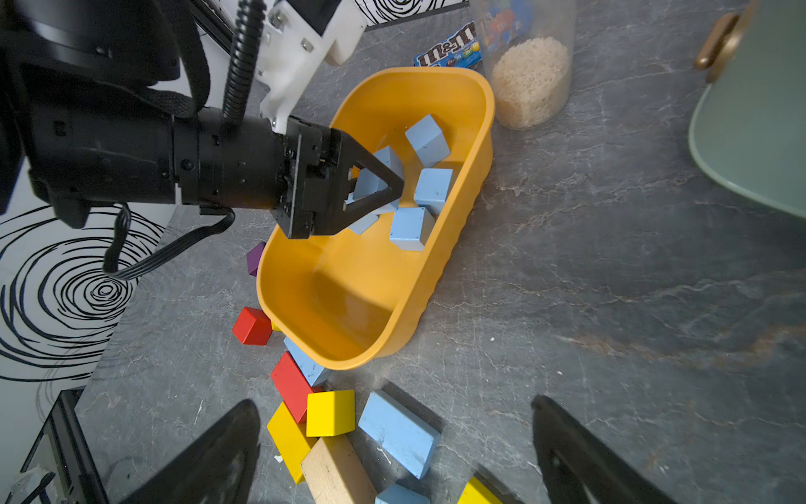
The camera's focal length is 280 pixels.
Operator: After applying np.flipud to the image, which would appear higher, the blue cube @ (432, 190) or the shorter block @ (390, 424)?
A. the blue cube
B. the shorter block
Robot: B
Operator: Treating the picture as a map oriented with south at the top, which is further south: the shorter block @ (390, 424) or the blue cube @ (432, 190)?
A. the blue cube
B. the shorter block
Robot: A
